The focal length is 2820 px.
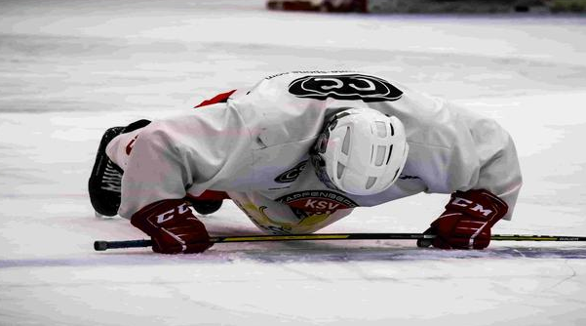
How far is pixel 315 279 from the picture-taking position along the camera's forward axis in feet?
25.4

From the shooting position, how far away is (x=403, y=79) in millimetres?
19119

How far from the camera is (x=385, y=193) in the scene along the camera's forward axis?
27.8 feet

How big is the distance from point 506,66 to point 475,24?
8565mm

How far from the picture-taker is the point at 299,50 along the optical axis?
22968 millimetres

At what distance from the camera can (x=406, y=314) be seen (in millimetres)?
6987

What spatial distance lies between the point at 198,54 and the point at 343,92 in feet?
46.7

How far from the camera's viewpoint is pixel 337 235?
8.54m

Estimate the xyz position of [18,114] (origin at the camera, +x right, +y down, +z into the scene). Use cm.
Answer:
(-148, -26, 1522)

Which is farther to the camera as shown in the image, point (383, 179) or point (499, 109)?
point (499, 109)

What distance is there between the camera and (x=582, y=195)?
1069 centimetres

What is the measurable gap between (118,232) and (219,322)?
2.42 m

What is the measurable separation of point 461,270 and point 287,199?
728 millimetres

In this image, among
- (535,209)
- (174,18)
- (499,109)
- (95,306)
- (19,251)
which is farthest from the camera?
(174,18)

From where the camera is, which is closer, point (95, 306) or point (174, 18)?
point (95, 306)

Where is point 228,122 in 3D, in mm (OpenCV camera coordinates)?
(-181, -114, 7943)

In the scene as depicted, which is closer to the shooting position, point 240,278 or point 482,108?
point 240,278

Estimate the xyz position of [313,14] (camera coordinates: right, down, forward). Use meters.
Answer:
(0.24, -1.72, 32.65)

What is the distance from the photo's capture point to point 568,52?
23.2 metres

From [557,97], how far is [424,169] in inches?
350

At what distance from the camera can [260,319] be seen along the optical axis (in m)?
6.84

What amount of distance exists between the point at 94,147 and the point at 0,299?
5.77 meters

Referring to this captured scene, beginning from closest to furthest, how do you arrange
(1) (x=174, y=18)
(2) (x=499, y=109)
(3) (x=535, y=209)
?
(3) (x=535, y=209) → (2) (x=499, y=109) → (1) (x=174, y=18)
